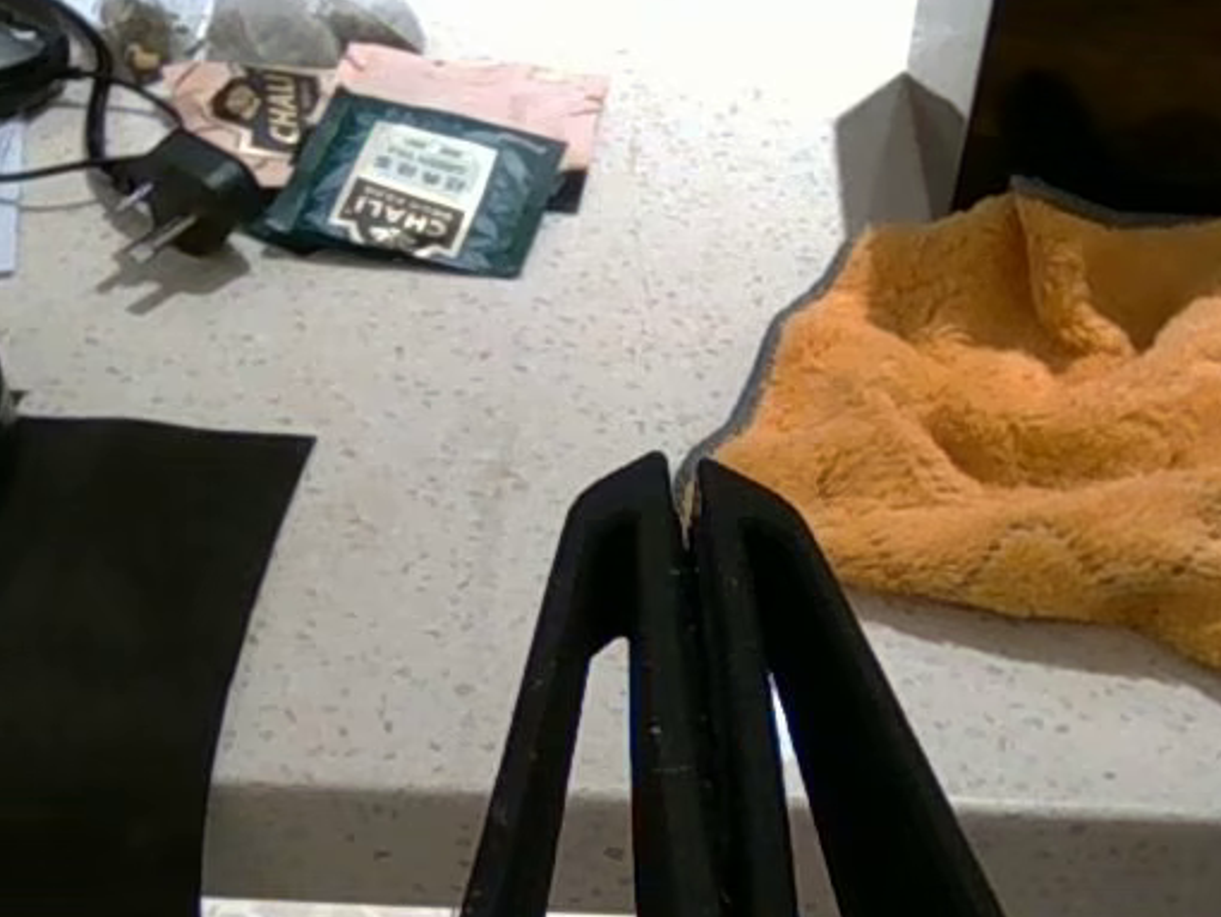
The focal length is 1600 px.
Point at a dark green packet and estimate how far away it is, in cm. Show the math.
Location: (422, 185)
Opposite edges: (296, 164), (541, 219)
Span in the image = sqrt((541 - 296)^2 + (219 - 164)^2) = 251 px
True span: about 7.4 cm
Depth = focal length * true span / span in the image = 1600 * 7.4 / 251 = 47.2 cm
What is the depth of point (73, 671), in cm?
33.1
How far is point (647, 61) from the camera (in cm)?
56.3
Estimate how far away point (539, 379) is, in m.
0.42
